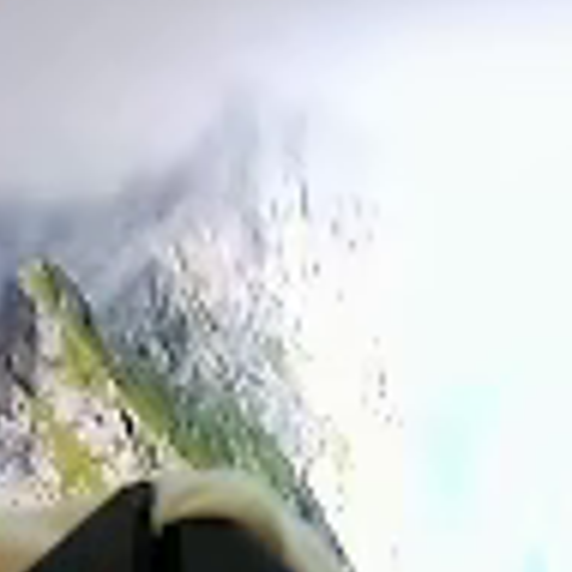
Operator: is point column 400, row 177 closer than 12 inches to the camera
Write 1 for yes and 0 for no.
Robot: 0
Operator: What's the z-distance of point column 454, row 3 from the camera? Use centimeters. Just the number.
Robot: 68.9
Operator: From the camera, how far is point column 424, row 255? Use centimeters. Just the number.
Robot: 60.8
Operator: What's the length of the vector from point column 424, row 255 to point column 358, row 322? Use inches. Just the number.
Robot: 1.6
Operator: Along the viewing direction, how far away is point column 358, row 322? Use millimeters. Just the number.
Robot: 598
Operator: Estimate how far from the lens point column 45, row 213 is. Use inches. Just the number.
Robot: 27.3
